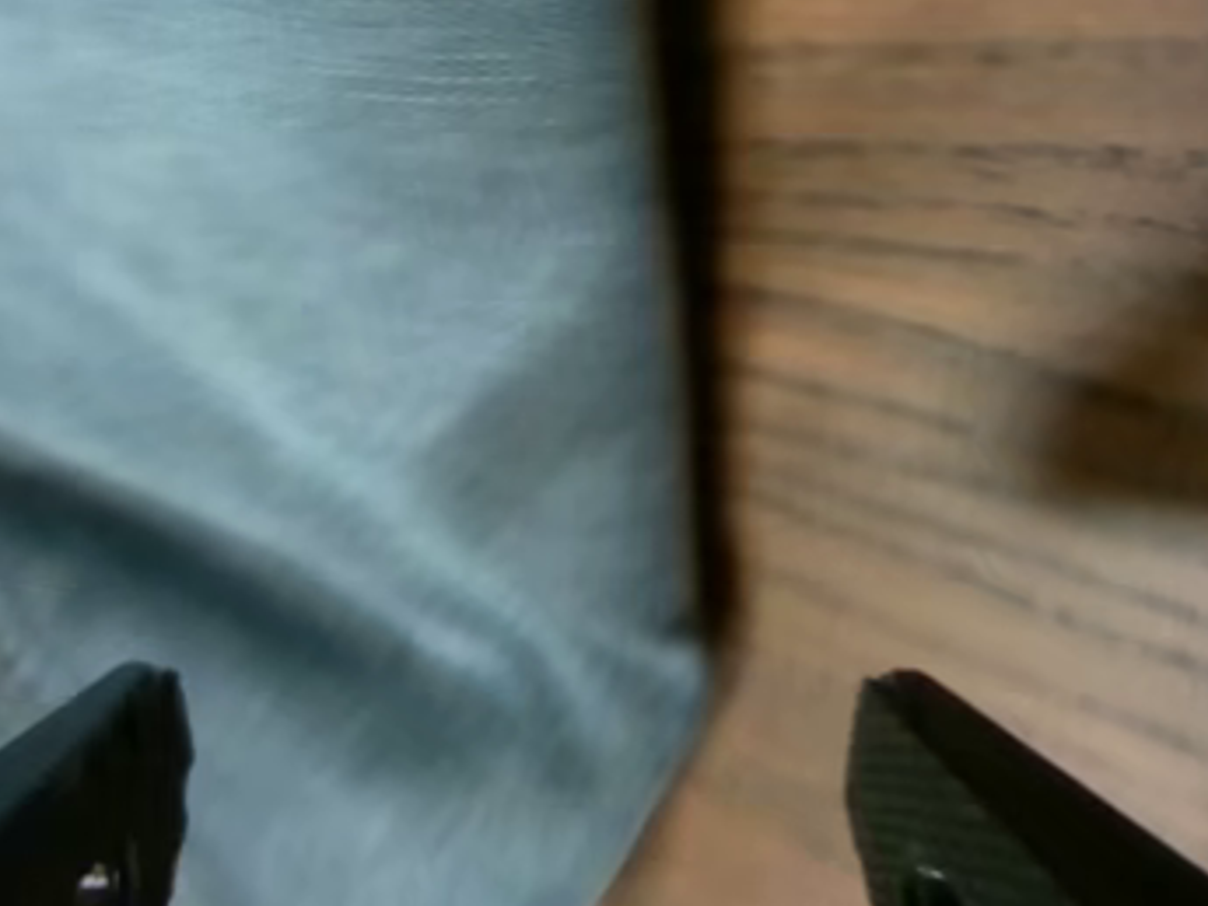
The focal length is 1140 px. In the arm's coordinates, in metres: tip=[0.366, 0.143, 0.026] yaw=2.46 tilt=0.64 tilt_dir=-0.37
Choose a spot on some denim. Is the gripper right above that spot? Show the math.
Denim: at (22, 36)
Going straight down, the gripper lands at: (732, 465)
Error right in the image: about -0.108 m
Error up in the image: about 0.024 m
Image right, in the arm's axes = (cos(yaw), sin(yaw)) = (cos(2.46), sin(2.46)) = (-0.777, 0.630)
Image up, in the arm's axes = (-sin(yaw), cos(yaw)) = (-0.630, -0.777)
Move = error right * image right + error up * image up = -0.108 * (-0.777, 0.630) + 0.024 * (-0.630, -0.777) = (0.069, -0.087) m
New position = tip + move = (0.366, 0.143) + (0.069, -0.087) = (0.435, 0.056) m
Distance to move = sqrt(0.069^2 + (-0.087)^2) = 0.111 m
Lined up (within 0.02 m)? 0.111 >= 0.02, so no
